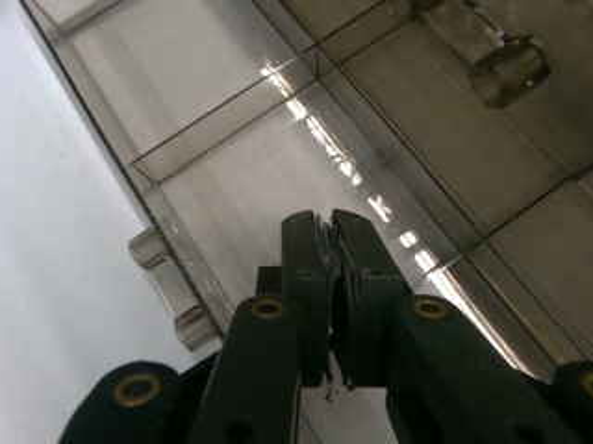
camera-to-spot at pixel (180, 280) distance:
122 millimeters
the spot at pixel (371, 67) → the spot at pixel (93, 213) length:
104 millimeters
the spot at pixel (93, 283) / the spot at pixel (523, 335) distance:
126 millimeters
the spot at pixel (69, 409) / the spot at pixel (180, 280) distance:
48 millimeters
the spot at pixel (93, 283) depth (from camera):
122 millimeters
camera range to the spot at pixel (93, 213):
128 millimeters
